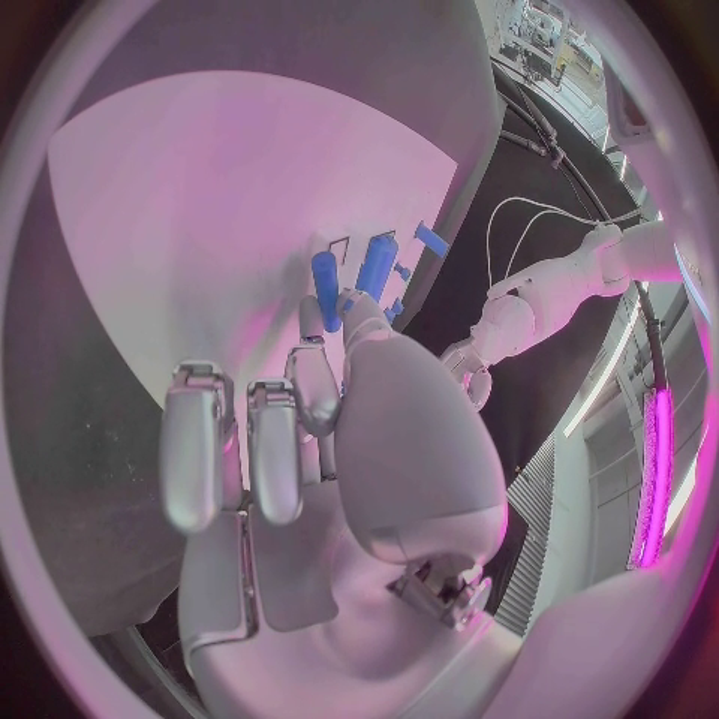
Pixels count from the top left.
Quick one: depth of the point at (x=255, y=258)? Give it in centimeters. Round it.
9 centimeters
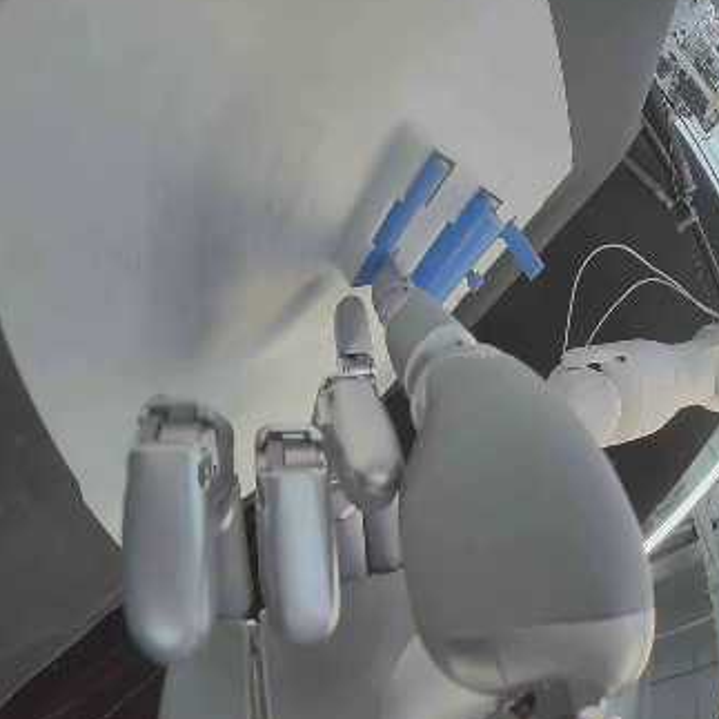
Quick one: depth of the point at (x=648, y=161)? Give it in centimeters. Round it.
45 centimeters
